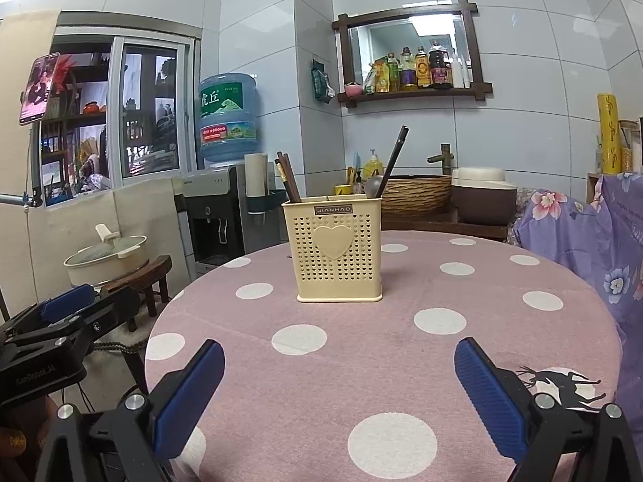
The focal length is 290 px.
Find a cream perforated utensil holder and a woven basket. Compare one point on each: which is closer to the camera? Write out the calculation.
Cream perforated utensil holder: at (334, 232), depth ≈ 40.3 cm
Woven basket: at (420, 194), depth ≈ 98.5 cm
Comparison: 40.3 < 98.5
Closer to the camera: cream perforated utensil holder
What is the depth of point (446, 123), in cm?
120.3
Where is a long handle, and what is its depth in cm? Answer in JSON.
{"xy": [394, 158], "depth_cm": 36.6}
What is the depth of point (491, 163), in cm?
117.3
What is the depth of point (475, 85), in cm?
102.8
